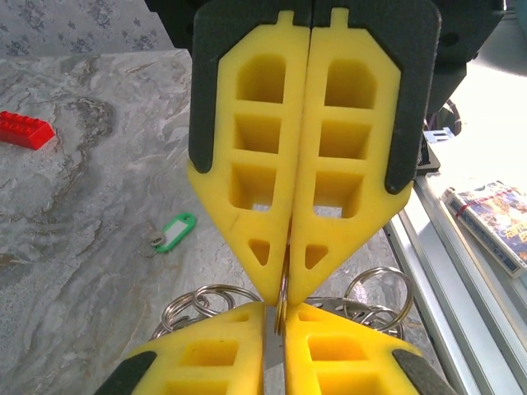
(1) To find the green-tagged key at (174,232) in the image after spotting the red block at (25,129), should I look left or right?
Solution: Right
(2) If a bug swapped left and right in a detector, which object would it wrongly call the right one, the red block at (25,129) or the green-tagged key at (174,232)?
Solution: The red block
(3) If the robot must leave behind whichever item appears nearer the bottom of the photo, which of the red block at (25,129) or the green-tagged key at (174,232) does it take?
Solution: The red block
